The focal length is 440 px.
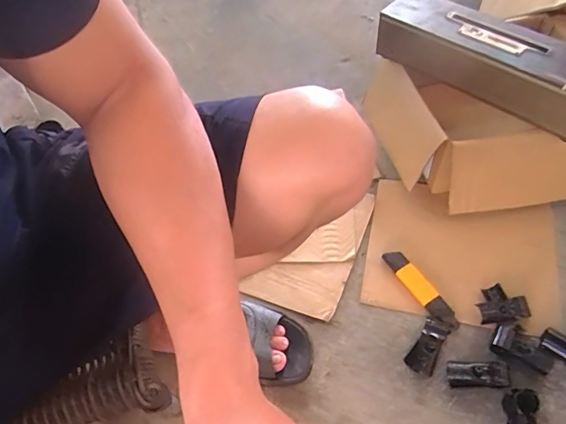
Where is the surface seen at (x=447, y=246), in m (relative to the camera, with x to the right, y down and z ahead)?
(0.272, 0.056, 0.723)

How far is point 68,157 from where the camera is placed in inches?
17.22

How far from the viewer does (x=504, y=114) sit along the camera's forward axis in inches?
28.98

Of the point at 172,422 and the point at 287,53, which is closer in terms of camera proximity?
the point at 172,422

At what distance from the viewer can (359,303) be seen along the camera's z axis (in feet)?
2.29

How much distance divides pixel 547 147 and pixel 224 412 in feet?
2.12

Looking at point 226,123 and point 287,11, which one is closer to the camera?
point 226,123

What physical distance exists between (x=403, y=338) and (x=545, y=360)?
19.7cm

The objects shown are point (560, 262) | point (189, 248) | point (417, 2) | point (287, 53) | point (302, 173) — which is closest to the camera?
point (189, 248)

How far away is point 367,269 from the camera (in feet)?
2.38

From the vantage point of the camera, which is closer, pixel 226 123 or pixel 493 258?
pixel 226 123

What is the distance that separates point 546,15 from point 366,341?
28.52 inches

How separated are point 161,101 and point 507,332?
22.27 inches

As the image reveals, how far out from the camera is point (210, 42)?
120.1 centimetres

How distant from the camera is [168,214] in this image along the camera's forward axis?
1.008ft

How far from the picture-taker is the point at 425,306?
67.9cm

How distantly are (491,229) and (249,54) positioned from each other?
768mm

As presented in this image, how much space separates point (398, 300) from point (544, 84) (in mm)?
390

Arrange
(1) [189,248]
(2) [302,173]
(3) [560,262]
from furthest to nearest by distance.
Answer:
(3) [560,262], (2) [302,173], (1) [189,248]

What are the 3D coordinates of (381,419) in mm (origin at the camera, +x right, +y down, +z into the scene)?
(135, 286, 603)

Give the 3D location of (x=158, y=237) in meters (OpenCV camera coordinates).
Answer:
(-0.087, 0.018, 0.306)

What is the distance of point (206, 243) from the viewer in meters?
0.31

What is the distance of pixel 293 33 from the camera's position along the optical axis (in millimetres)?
1197
